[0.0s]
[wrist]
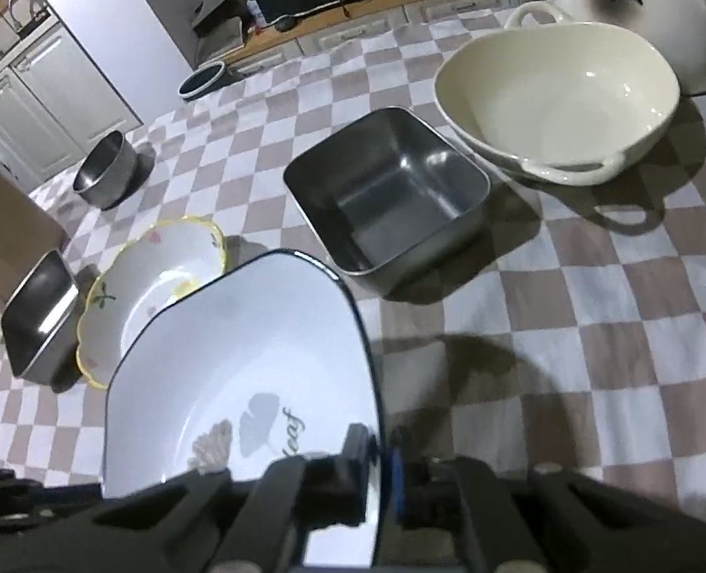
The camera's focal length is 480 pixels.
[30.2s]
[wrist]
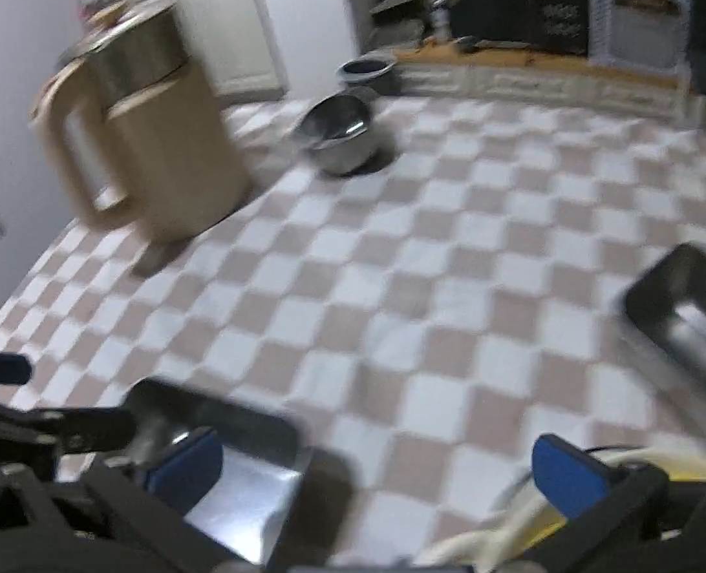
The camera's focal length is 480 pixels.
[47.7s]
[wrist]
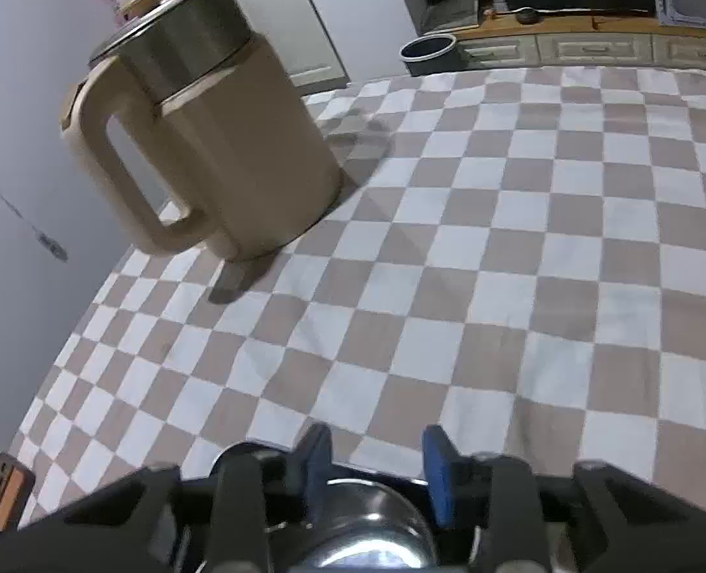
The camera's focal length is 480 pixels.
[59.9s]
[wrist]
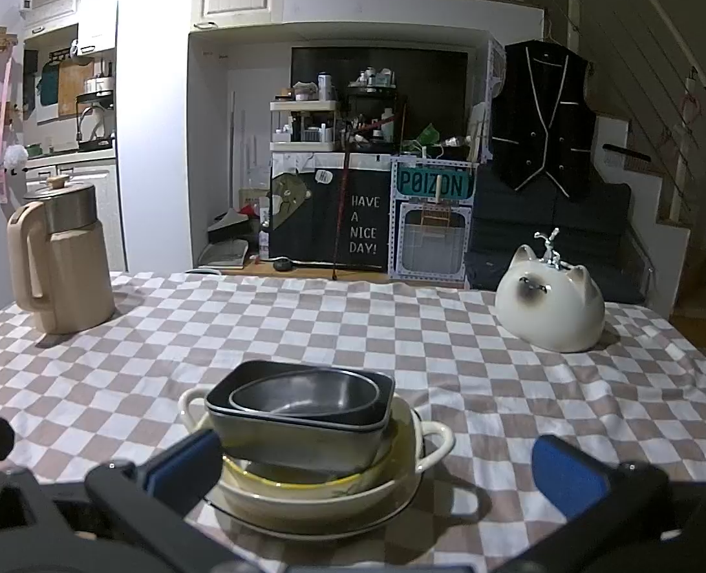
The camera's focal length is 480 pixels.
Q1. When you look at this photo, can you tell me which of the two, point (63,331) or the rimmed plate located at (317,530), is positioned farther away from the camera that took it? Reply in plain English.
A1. Point (63,331) is the farther one.

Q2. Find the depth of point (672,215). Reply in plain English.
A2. Approximately 2.027 m.

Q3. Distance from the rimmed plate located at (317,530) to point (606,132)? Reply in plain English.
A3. Somewhere around 2.196 m.

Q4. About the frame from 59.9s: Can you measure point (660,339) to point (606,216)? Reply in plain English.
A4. Around 1.562 m, point to point.

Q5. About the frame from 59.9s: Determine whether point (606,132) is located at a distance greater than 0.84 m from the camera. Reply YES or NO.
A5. YES

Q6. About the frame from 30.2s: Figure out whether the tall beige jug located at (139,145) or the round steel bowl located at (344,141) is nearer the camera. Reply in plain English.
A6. The closer one is the tall beige jug.

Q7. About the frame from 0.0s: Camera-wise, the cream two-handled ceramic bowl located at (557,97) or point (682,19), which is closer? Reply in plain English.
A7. point (682,19)

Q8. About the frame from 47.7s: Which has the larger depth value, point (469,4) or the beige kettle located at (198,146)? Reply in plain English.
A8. Point (469,4) sits farther back.

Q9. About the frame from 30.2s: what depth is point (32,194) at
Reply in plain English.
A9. Its depth is about 0.828 m.

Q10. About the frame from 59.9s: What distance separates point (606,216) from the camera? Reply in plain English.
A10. Around 2.005 m.

